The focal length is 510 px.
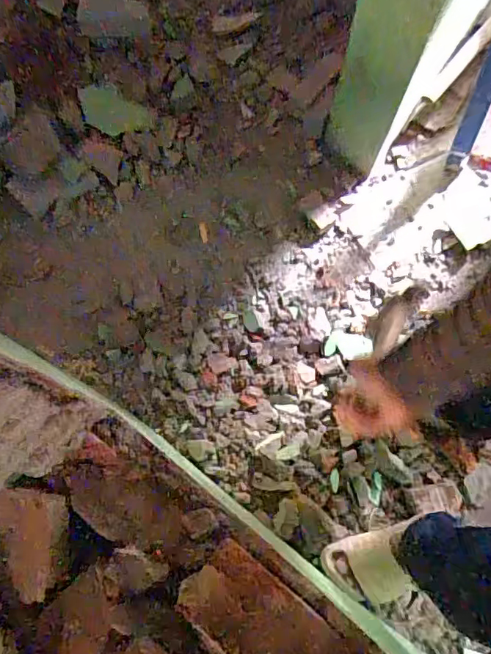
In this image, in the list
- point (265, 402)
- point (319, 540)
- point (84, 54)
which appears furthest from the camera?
point (84, 54)

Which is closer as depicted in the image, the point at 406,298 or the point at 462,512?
the point at 462,512

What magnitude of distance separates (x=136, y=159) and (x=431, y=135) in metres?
0.88

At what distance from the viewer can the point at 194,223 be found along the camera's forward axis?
4.727 feet

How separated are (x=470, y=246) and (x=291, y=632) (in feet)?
3.70

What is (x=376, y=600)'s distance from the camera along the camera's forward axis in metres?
1.09

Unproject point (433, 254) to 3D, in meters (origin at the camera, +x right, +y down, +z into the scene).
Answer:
(0.507, -0.197, 1.437)

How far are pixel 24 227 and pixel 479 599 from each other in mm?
1386

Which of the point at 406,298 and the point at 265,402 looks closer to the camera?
the point at 265,402

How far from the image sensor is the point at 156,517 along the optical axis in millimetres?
730

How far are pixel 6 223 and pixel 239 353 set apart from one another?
2.454 ft

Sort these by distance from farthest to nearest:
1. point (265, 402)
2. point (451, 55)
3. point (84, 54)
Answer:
point (451, 55)
point (84, 54)
point (265, 402)

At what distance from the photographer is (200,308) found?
1365 millimetres

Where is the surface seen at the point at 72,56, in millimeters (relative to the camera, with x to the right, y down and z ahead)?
(-486, -756, 1384)

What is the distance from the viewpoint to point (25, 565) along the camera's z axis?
74.1 cm

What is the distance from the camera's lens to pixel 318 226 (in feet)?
4.74

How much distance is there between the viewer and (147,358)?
1309 millimetres

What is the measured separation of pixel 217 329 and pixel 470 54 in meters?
1.08

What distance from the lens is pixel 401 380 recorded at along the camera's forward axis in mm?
1314

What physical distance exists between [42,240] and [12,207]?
0.14 meters

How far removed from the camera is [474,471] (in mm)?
1258

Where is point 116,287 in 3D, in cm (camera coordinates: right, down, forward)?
(-35.3, -10.8, 137.2)

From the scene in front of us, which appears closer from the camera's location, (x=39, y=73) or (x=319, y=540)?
(x=319, y=540)
